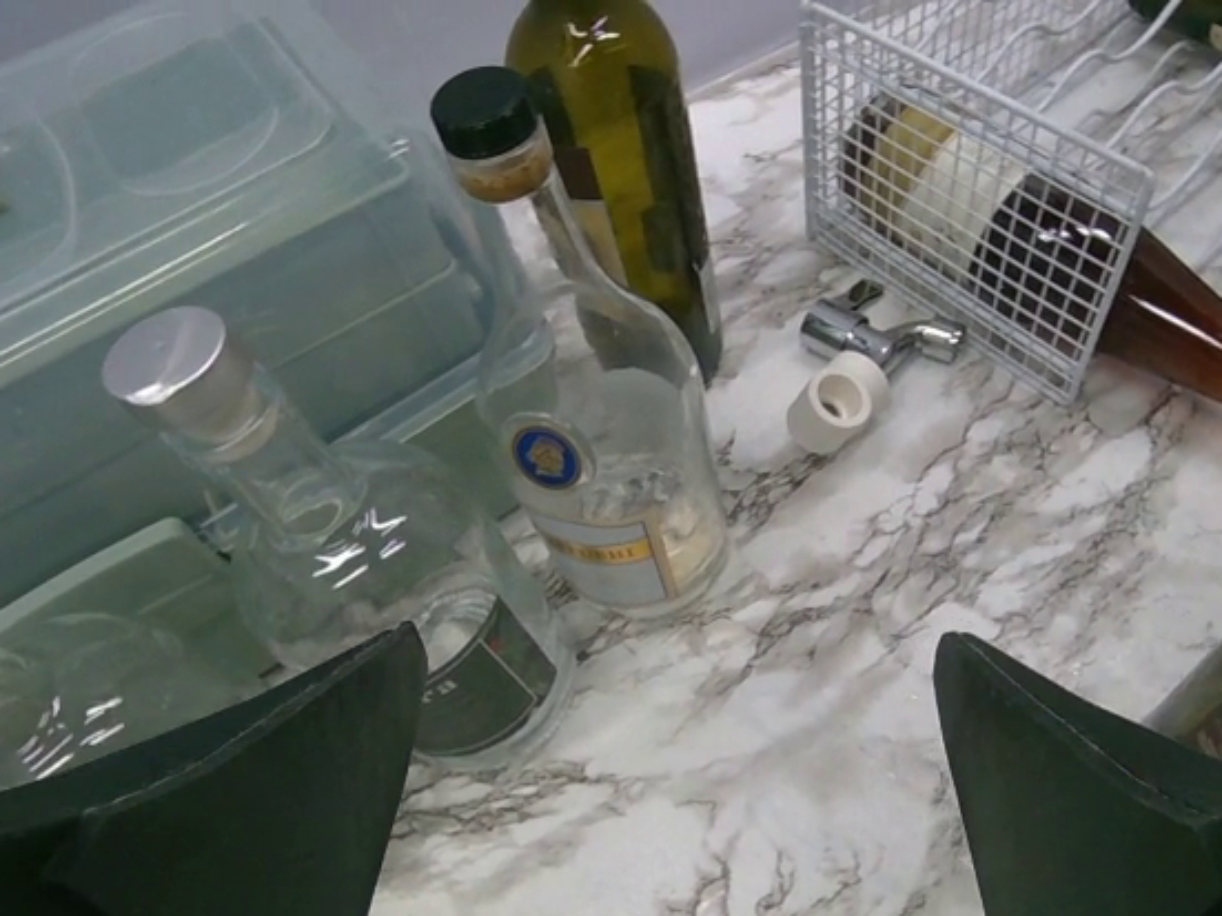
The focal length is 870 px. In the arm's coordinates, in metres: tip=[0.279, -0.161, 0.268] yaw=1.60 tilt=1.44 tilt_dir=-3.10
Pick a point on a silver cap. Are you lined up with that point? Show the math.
Silver cap: pixel (174, 367)
Spot straight below the gripper: (769, 911)
Error right in the picture ≈ -0.132 m
Error up in the picture ≈ 0.091 m
Picture right, in the arm's axes = (cos(yaw), sin(yaw)) = (cos(1.60), sin(1.60)) = (-0.029, 1.000)
Picture up, in the arm's axes = (-sin(yaw), cos(yaw)) = (-1.000, -0.029)
Move = error right · picture right + error up · picture up = -0.132 · (-0.029, 1.000) + 0.091 · (-1.000, -0.029) = (-0.087, -0.135) m
New position = tip + move = (0.279, -0.161) + (-0.087, -0.135) = (0.192, -0.296) m
Distance to move = √((-0.087)² + (-0.135)²) = 0.161 m
Lined up (within 0.02 m)? 0.161 ≥ 0.02, so no
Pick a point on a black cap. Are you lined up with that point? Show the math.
Black cap: pixel (484, 116)
Spot straight below the gripper: (769, 911)
Error right in the picture ≈ -0.054 m
Error up in the picture ≈ 0.157 m
Picture right, in the arm's axes = (cos(yaw), sin(yaw)) = (cos(1.60), sin(1.60)) = (-0.029, 1.000)
Picture up, in the arm's axes = (-sin(yaw), cos(yaw)) = (-1.000, -0.029)
Move = error right · picture right + error up · picture up = -0.054 · (-0.029, 1.000) + 0.157 · (-1.000, -0.029) = (-0.155, -0.059) m
New position = tip + move = (0.279, -0.161) + (-0.155, -0.059) = (0.124, -0.220) m
Distance to move = √((-0.155)² + (-0.059)²) = 0.166 m
Lined up (within 0.02 m)? 0.166 ≥ 0.02, so no
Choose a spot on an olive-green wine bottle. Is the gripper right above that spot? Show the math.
Olive-green wine bottle: pixel (599, 60)
Spot straight below the gripper: (769, 911)
Error right in the picture ≈ -0.044 m
Error up in the picture ≈ 0.279 m
Picture right, in the arm's axes = (cos(yaw), sin(yaw)) = (cos(1.60), sin(1.60)) = (-0.029, 1.000)
Picture up, in the arm's axes = (-sin(yaw), cos(yaw)) = (-1.000, -0.029)
Move = error right · picture right + error up · picture up = -0.044 · (-0.029, 1.000) + 0.279 · (-1.000, -0.029) = (-0.278, -0.052) m
New position = tip + move = (0.279, -0.161) + (-0.278, -0.052) = (0.001, -0.213) m
Distance to move = √((-0.278)² + (-0.052)²) = 0.283 m
Lined up (within 0.02 m)? 0.283 ≥ 0.02, so no
